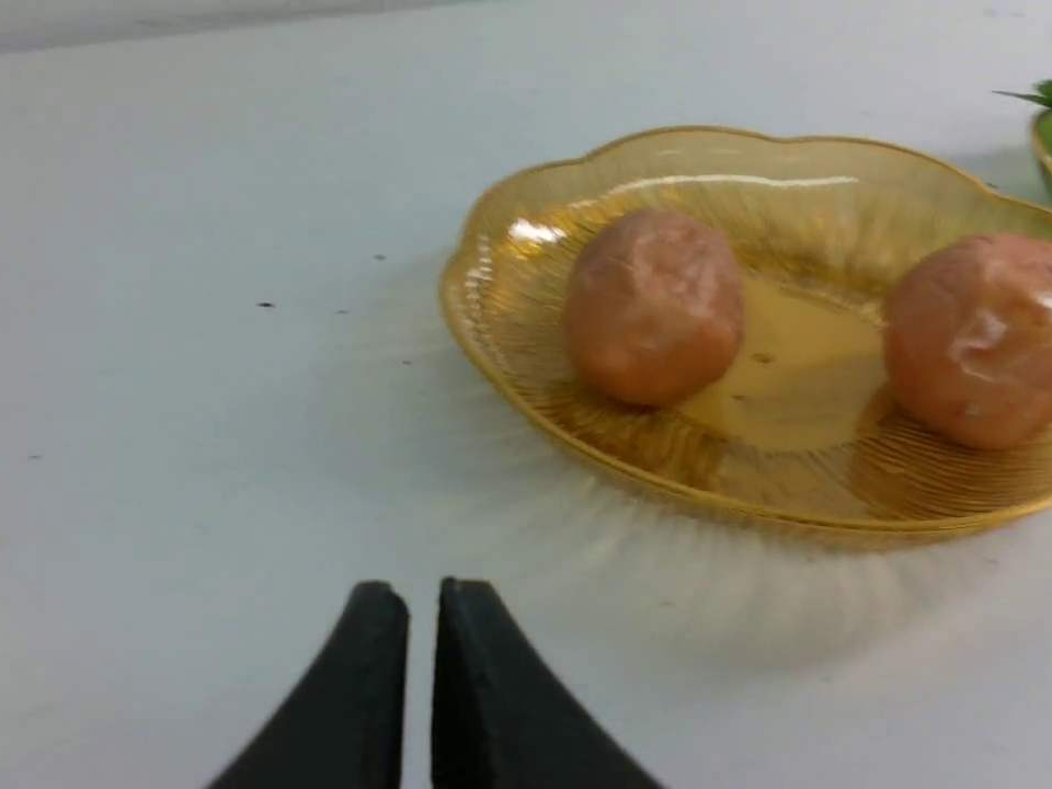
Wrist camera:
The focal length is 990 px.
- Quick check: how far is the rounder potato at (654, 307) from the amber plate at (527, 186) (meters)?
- 0.127 m.
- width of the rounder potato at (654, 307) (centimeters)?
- 6.3 cm.
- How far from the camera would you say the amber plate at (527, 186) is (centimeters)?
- 44.0 cm.
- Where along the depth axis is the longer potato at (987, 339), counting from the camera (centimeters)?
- 31.5 cm.
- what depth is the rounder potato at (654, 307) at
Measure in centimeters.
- 33.4 cm.
